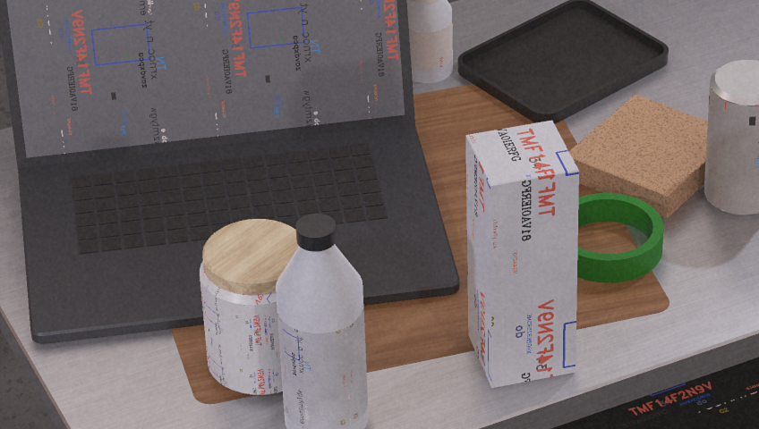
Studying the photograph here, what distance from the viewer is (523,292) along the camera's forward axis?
2081 mm

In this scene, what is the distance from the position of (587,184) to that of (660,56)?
20.0 cm

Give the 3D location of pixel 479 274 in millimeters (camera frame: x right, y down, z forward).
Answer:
(78, 47, 2103)

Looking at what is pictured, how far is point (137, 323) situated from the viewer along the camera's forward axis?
2.194 metres

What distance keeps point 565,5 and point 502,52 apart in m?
0.090

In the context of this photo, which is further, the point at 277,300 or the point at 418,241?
the point at 418,241

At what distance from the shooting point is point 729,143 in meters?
2.258

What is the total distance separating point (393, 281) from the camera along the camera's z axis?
2.225 meters

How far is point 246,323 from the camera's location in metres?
2.083

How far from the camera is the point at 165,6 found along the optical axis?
7.658ft

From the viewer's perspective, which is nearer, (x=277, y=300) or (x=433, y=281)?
(x=277, y=300)

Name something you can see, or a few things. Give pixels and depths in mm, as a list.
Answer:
- laptop (209, 149): 2383 mm
- tray (562, 61): 2494 mm

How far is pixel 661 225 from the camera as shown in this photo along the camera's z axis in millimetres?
2255

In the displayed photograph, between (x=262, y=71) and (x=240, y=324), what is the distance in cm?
35.4

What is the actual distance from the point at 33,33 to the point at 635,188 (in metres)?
0.536

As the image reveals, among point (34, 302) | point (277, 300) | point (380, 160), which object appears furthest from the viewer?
point (380, 160)

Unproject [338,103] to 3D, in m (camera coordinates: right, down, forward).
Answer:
(-0.036, -0.099, 2.389)

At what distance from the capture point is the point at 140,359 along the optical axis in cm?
217.4
